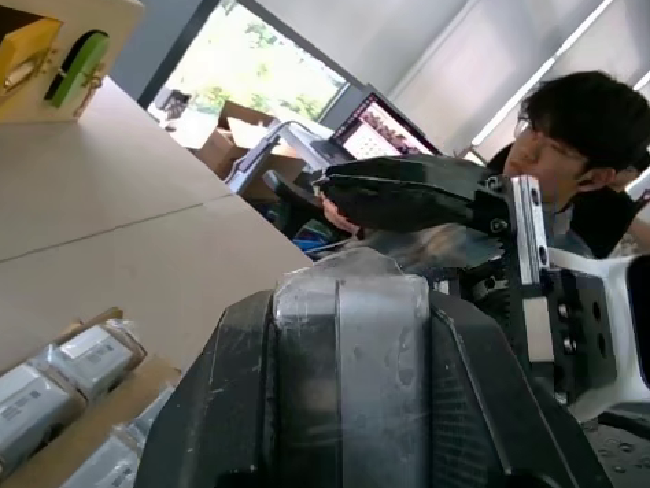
What depth would a depth sensor at the camera report for the spot at pixel [601, 281]? (in mm) Answer: 163 mm
Estimate how far from the lens the spot at pixel [185, 207] is. (in mm) Answer: 541 mm
I'd like the distance from the camera to the spot at pixel [81, 66]. (in mm) Answer: 450 mm
